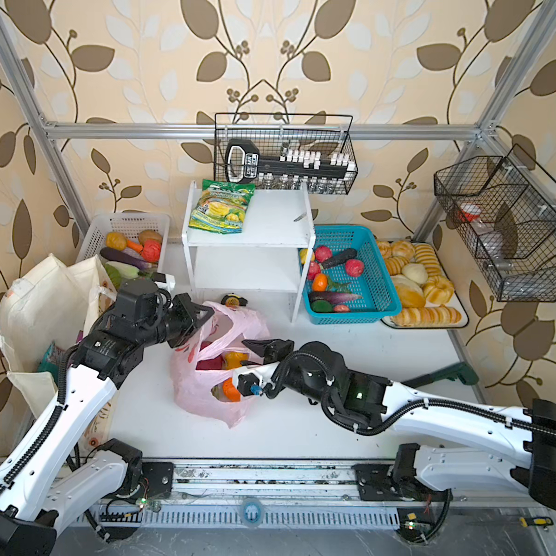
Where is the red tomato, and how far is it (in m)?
(151, 249), 1.091 m
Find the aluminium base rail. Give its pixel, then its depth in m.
(203, 494), 0.739 m
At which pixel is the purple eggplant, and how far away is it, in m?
(110, 254), 1.136 m
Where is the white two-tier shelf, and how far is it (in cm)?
(262, 259), 96.2 cm
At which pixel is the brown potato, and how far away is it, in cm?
(114, 241), 113.9 cm
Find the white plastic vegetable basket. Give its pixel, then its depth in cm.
(93, 243), 111.5 cm
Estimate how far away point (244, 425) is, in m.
0.73
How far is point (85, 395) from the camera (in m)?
0.46
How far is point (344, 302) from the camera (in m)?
1.06
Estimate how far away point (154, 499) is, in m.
0.73
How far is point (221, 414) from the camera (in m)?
0.73
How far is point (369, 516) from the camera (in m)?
0.71
